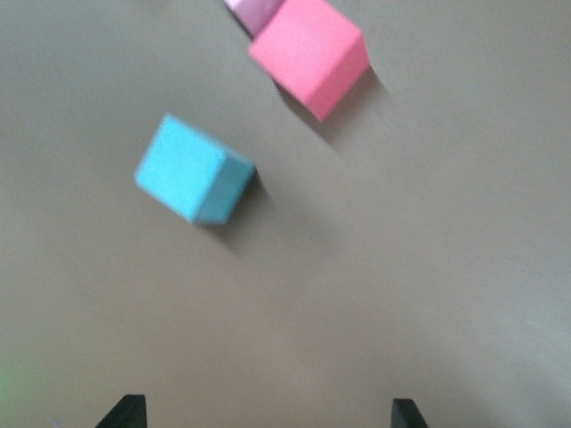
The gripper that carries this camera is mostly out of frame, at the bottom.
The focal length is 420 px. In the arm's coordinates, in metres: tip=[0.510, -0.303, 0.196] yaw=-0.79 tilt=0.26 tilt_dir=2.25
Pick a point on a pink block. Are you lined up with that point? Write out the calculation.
Pink block: pixel (312, 51)
Going straight down, the gripper lands at: (344, 319)
Error right in the picture ≈ -0.011 m
Error up in the picture ≈ 0.202 m
Picture right, in the arm's axes = (cos(yaw), sin(yaw)) = (cos(-0.79), sin(-0.79)) = (0.704, -0.710)
Picture up, in the arm's axes = (-sin(yaw), cos(yaw)) = (0.710, 0.704)
Move = error right × picture right + error up × picture up = -0.011 × (0.704, -0.710) + 0.202 × (0.710, 0.704) = (0.136, 0.150) m
Target = tip + move = (0.510, -0.303) + (0.136, 0.150) = (0.646, -0.153) m
Length of the move = √(0.136² + 0.150²) = 0.202 m
Lined up (within 0.02 m)? 0.202 ≥ 0.02, so no
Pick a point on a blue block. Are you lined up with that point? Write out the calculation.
Blue block: pixel (198, 176)
Going straight down, the gripper lands at: (344, 319)
Error right in the picture ≈ -0.102 m
Error up in the picture ≈ 0.119 m
Picture right, in the arm's axes = (cos(yaw), sin(yaw)) = (cos(-0.79), sin(-0.79)) = (0.704, -0.710)
Picture up, in the arm's axes = (-sin(yaw), cos(yaw)) = (0.710, 0.704)
Move = error right × picture right + error up × picture up = -0.102 × (0.704, -0.710) + 0.119 × (0.710, 0.704) = (0.013, 0.156) m
Target = tip + move = (0.510, -0.303) + (0.013, 0.156) = (0.523, -0.147) m
Length of the move = √(0.013² + 0.156²) = 0.157 m
Lined up (within 0.02 m)? 0.157 ≥ 0.02, so no
